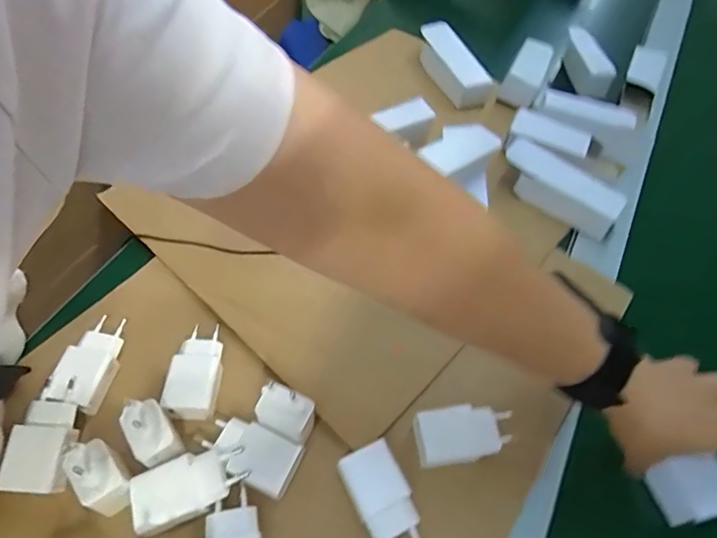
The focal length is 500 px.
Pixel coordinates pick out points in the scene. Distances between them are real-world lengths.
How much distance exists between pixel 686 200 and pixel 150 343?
160.6 centimetres

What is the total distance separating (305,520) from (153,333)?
8.21 inches

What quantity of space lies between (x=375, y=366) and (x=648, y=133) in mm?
422

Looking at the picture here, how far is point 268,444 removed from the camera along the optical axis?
1.227ft

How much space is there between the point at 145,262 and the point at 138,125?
340mm

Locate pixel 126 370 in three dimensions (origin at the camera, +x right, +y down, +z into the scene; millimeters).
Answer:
(-198, 86, 424)

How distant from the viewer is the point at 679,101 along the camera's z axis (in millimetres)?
1246

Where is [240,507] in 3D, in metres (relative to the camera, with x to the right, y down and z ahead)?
(-0.084, 0.169, 0.353)

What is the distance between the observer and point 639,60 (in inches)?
27.27

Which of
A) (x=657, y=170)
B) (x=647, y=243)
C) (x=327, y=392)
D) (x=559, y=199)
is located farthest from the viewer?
(x=647, y=243)

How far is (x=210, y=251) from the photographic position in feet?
1.50

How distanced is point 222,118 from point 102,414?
323mm

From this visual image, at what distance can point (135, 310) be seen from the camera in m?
0.45

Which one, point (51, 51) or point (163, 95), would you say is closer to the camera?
point (51, 51)

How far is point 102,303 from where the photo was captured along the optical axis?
0.45m

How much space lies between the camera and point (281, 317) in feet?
1.47

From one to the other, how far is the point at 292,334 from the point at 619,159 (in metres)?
0.45

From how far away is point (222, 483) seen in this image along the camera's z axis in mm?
353

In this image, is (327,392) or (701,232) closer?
(327,392)

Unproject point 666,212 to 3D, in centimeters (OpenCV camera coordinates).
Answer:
(96.1, -17.6, 155.4)

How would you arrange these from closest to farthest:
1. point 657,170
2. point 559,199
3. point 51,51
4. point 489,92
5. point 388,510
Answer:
1. point 51,51
2. point 388,510
3. point 559,199
4. point 489,92
5. point 657,170

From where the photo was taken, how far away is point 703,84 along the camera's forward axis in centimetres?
116.8

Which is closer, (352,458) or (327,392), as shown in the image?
(352,458)
